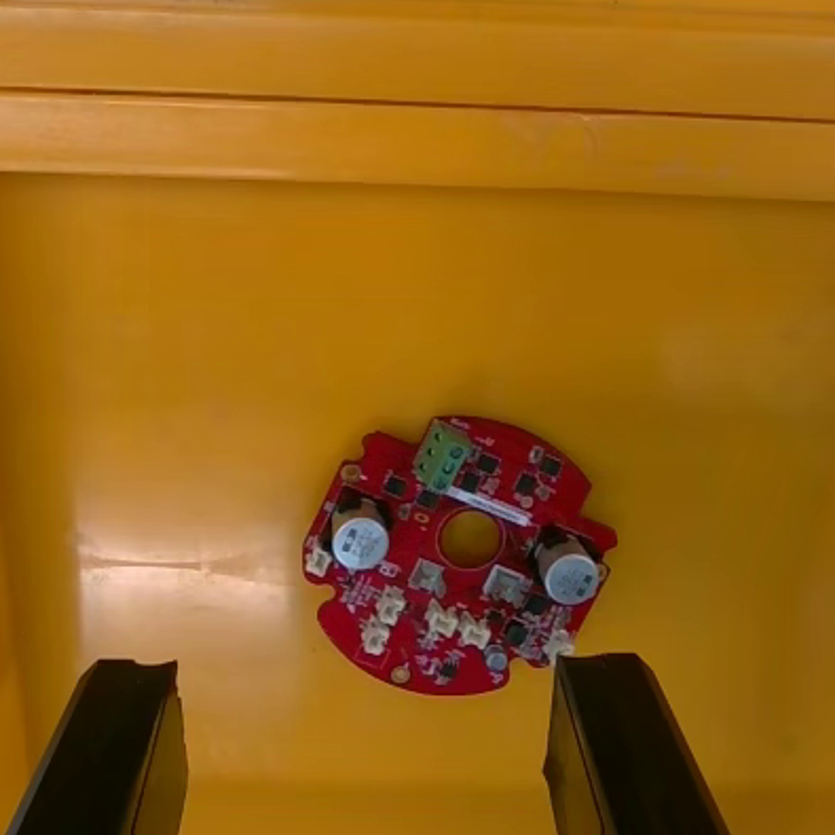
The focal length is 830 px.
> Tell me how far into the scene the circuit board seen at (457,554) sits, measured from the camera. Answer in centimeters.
25.6 centimeters
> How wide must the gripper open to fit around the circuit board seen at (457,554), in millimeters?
89 millimeters
